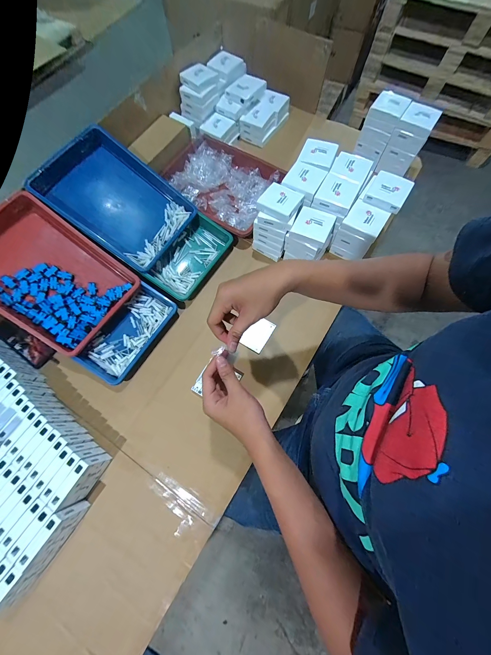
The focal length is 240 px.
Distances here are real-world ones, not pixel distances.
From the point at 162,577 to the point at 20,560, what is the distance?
24.2 cm

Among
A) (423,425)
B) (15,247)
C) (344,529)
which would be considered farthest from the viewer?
(15,247)

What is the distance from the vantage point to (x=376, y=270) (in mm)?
354

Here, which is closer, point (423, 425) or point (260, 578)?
point (423, 425)

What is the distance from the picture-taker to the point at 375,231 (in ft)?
1.79

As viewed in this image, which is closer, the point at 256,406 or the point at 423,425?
the point at 423,425

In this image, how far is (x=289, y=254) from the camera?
0.64 m

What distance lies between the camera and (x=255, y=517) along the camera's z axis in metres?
0.52

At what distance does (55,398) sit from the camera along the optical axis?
22.28 inches

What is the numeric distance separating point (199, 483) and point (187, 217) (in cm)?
64.0

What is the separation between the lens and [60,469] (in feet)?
1.47

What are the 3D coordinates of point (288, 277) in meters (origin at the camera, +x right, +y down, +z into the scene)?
(0.061, -0.071, 0.339)

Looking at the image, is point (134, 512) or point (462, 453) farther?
point (134, 512)

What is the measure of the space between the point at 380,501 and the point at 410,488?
3.4cm

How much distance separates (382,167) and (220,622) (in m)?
1.82

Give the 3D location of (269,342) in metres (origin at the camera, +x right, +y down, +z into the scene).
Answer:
(0.061, 0.038, 0.603)

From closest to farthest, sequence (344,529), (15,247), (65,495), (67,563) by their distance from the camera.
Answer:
1. (344,529)
2. (65,495)
3. (67,563)
4. (15,247)

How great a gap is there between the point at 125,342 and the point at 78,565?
0.46m

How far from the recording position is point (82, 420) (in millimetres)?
555

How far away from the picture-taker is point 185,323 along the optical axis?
636mm

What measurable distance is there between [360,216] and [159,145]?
607mm

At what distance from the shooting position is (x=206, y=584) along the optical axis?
1.02 meters

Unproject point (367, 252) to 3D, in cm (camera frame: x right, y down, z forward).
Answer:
(30.5, -18.9, 60.2)
